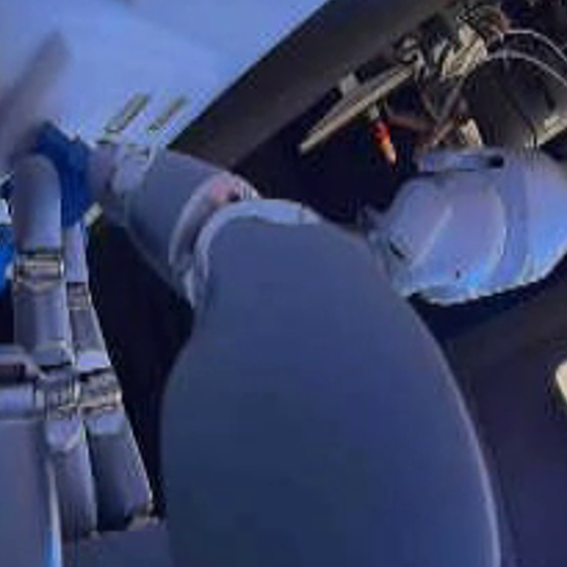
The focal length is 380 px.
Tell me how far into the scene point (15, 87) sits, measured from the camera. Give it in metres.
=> Point (15, 87) sits about 0.082 metres away.
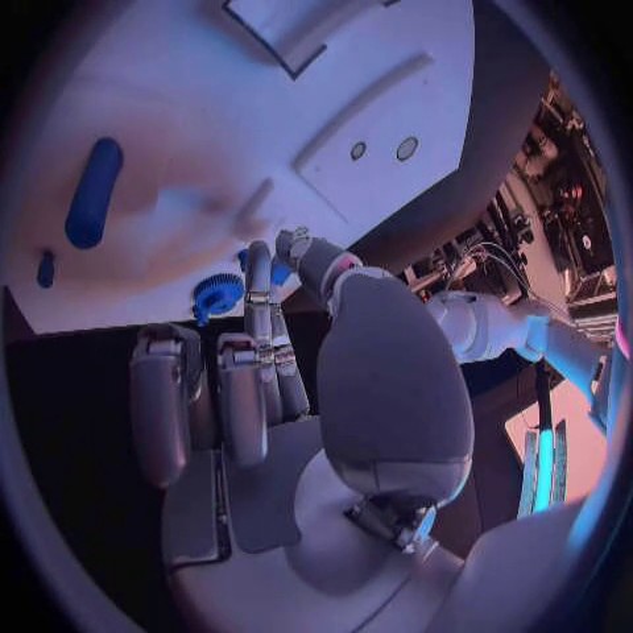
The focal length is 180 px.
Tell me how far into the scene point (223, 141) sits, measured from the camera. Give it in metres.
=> Point (223, 141) sits about 0.073 metres away.
